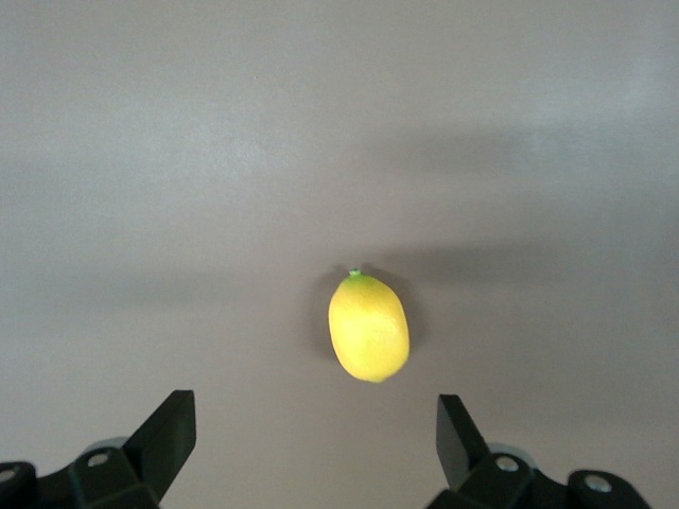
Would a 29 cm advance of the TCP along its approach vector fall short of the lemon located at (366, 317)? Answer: no
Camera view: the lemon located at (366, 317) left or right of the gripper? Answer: right
